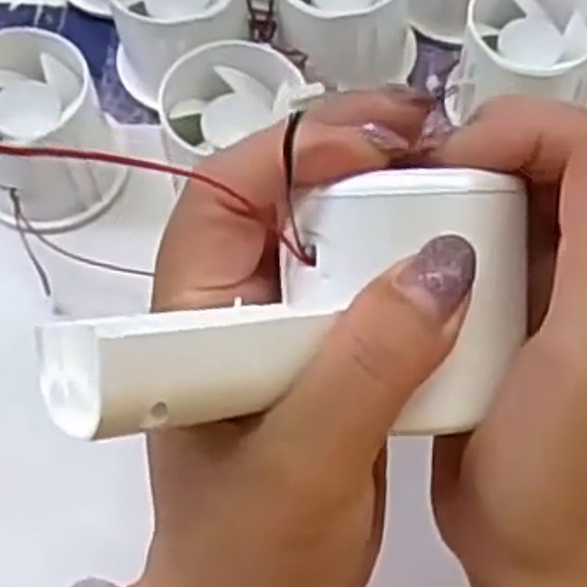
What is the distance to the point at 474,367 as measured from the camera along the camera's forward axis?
0.719 feet

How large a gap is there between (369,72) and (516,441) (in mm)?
213

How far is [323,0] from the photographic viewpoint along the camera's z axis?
38.8 centimetres

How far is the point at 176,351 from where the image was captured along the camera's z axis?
18.9 cm

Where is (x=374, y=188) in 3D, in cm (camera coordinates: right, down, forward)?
(1.8, -2.3, 21.8)

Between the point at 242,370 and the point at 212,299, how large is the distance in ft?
0.11

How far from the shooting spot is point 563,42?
36.7 cm

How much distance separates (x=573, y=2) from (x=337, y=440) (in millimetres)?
238

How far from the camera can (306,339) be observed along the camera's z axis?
20.2cm

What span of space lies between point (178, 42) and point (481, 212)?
188 millimetres

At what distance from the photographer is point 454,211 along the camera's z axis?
221 mm

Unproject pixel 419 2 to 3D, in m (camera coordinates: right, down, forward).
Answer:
(0.053, -0.121, 0.413)

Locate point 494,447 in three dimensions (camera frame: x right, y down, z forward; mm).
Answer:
(43, 33, 208)

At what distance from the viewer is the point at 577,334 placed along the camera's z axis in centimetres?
19.4

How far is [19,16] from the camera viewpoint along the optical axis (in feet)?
1.43

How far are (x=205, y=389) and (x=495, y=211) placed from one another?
0.08 m

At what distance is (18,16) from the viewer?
43.4cm

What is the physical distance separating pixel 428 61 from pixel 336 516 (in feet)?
0.83
